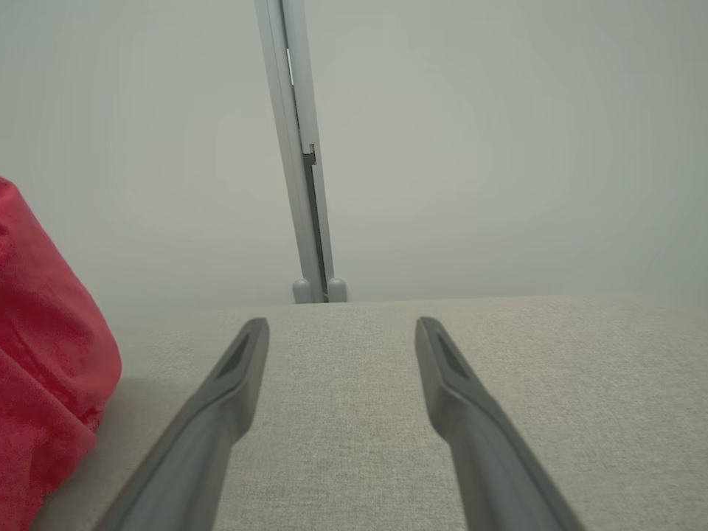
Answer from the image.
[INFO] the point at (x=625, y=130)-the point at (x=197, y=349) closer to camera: point at (x=197, y=349)
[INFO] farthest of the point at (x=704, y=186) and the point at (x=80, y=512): point at (x=704, y=186)
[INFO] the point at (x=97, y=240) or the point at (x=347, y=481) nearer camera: point at (x=347, y=481)
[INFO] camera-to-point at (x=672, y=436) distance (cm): 23
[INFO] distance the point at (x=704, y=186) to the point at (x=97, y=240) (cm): 114
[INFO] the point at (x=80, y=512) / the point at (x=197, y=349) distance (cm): 17
